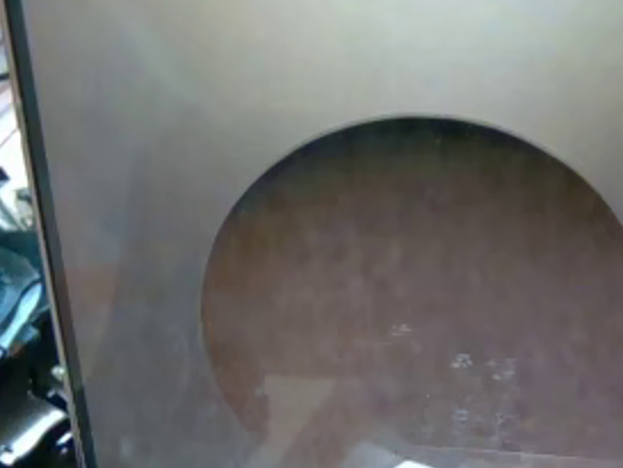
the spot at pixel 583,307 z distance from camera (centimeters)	8
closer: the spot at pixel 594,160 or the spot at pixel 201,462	spot at pixel 594,160
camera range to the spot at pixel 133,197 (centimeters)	8
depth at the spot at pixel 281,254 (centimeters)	8
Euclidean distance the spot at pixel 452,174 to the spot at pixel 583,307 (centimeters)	2
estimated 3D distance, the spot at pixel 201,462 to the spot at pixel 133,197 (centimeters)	3
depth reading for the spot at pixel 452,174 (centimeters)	8
